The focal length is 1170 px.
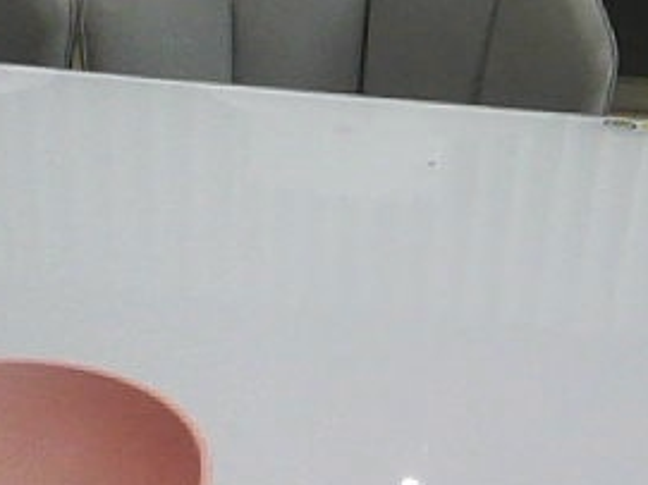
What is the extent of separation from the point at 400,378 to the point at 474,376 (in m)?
0.03

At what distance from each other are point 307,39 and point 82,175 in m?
0.49

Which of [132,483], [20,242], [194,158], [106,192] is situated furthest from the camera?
[194,158]

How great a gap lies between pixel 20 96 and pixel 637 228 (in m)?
0.42

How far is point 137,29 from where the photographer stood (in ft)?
3.53

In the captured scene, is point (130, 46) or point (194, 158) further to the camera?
point (130, 46)

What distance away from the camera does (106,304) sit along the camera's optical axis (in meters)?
0.55

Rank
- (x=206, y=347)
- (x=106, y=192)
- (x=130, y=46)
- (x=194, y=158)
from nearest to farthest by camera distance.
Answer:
(x=206, y=347) < (x=106, y=192) < (x=194, y=158) < (x=130, y=46)

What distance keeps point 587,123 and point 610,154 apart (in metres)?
0.07

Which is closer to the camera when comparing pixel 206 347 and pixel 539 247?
pixel 206 347

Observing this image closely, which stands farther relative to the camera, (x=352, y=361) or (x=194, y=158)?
(x=194, y=158)

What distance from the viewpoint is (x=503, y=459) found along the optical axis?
451 mm

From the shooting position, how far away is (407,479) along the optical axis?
0.44 meters

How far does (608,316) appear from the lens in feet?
1.87

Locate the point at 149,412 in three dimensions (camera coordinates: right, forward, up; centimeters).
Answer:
(-5.5, 37.5, -5.3)

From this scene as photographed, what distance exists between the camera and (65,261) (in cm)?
59.4

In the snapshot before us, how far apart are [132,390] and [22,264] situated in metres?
0.23

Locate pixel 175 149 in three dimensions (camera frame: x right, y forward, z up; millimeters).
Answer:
(-92, 750, 58)

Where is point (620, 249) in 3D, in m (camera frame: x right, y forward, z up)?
(0.165, 0.644, -0.004)

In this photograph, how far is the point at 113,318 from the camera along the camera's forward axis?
1.778 feet

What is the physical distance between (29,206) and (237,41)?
51.4cm

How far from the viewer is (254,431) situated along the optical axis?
46.2 cm

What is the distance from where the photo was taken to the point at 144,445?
0.38 meters
